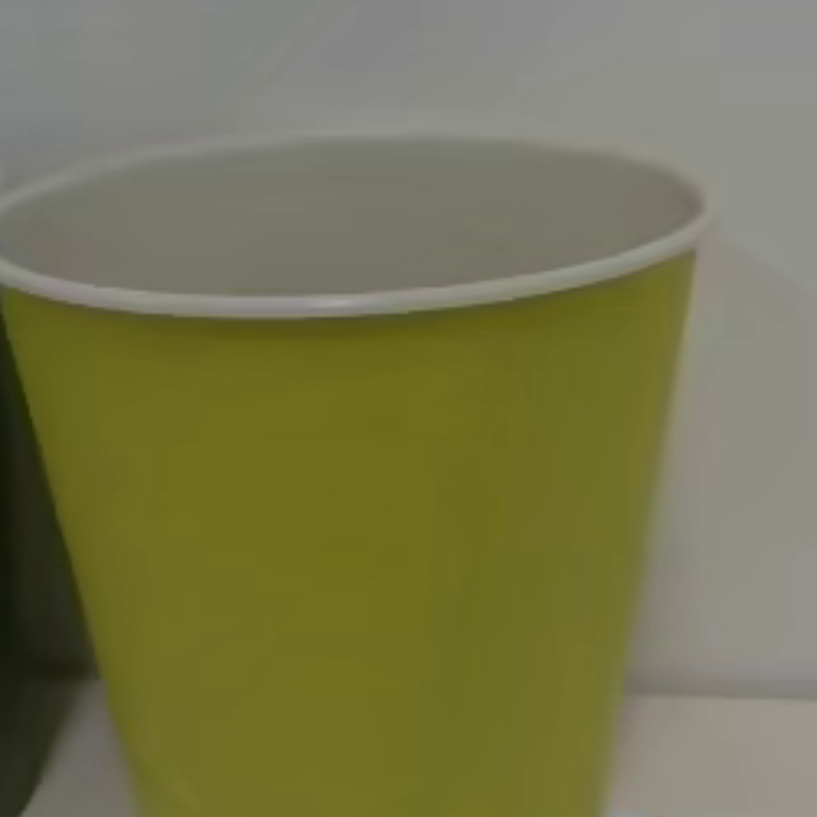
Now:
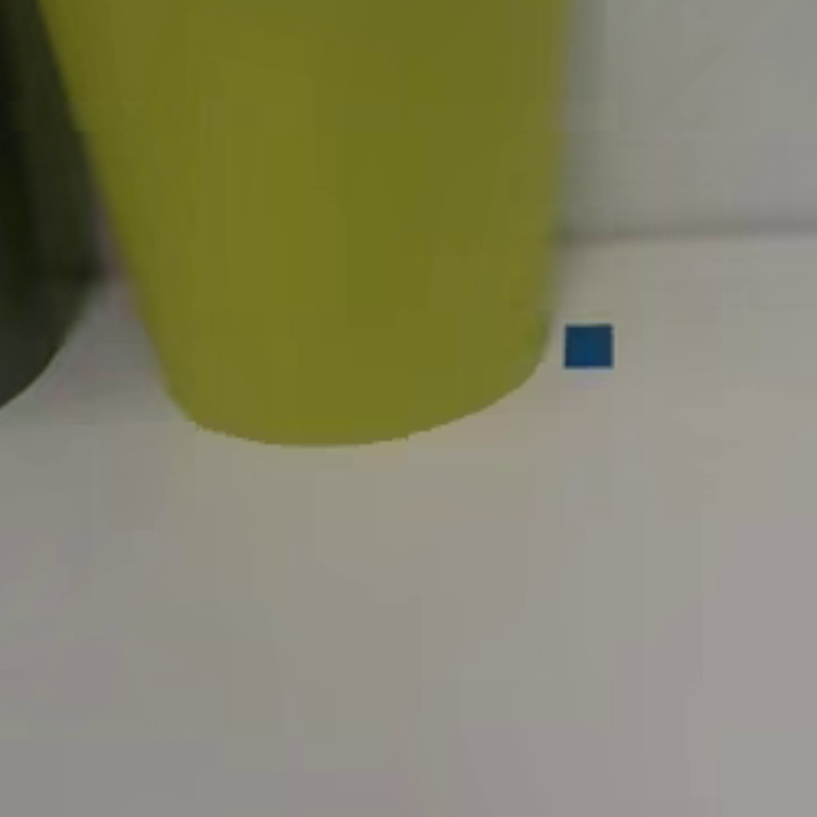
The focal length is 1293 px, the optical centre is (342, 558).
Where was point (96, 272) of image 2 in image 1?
[93, 664]
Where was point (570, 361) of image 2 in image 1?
out of view
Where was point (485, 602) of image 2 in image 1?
out of view
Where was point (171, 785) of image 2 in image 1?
out of view
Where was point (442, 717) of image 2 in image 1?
out of view
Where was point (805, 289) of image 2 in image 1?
out of view
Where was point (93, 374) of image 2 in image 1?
out of view
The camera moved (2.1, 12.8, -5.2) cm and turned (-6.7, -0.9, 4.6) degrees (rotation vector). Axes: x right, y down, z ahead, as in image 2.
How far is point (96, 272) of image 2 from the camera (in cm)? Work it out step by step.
Match in image 1: (93, 664)
Lens distortion: small
Corrected for the turn = (93, 664) rotated by (6.7, 0.9, -4.6) degrees = (118, 531)
Shift in y = 531 - 272 = 259 px
Pixels from centre = 531 - 558 = -27 px
Depth = (focal length × move down - pixels from centre × move ahead) / shift = (1293 × 12.8 - (-27) × (-5.2)) / 259 = (16550.4 - 140.4) / 259 = 16410 / 259 = 63.4 cm
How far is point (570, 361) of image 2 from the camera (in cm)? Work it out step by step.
Match in image 1: out of view, so can't triangulate
Depth by eye ≈ 50.5 cm
